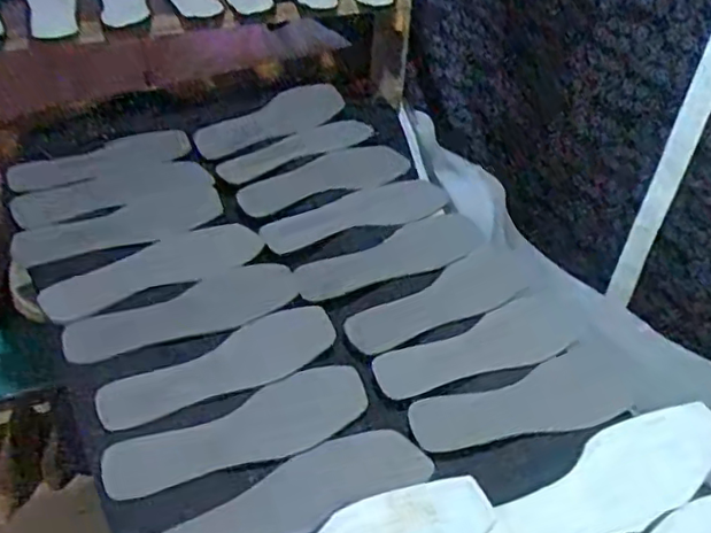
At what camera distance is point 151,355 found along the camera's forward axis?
71.0 cm

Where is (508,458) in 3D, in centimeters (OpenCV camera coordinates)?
(13.7, 17.3, 61.9)

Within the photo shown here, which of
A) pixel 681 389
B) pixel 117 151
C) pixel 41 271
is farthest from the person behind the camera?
pixel 117 151

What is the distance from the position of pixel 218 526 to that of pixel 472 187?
73.0 centimetres

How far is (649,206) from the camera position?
2.606 ft

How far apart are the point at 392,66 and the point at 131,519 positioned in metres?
0.84

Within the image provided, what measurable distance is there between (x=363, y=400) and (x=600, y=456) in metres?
0.22

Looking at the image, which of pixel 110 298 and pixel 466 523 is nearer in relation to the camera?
pixel 466 523

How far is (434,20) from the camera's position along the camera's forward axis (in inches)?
41.53

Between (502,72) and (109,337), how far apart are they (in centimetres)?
69.6

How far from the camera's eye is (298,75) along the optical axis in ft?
4.24

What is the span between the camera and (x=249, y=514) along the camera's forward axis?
0.57 meters

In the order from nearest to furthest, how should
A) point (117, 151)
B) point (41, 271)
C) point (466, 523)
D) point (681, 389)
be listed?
point (466, 523) < point (681, 389) < point (41, 271) < point (117, 151)

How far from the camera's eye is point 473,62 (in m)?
1.08

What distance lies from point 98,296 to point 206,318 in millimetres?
129

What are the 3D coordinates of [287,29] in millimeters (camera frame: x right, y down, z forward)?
(-111, -390, 1133)

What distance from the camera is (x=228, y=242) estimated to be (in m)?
0.82

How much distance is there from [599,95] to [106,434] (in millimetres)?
645

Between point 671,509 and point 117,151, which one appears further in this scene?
point 117,151

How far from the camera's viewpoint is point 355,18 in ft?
3.61

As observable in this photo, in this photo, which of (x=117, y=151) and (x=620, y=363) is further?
(x=117, y=151)

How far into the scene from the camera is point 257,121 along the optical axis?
3.442 feet

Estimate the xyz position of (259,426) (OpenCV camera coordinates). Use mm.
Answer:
(-89, 148, 635)
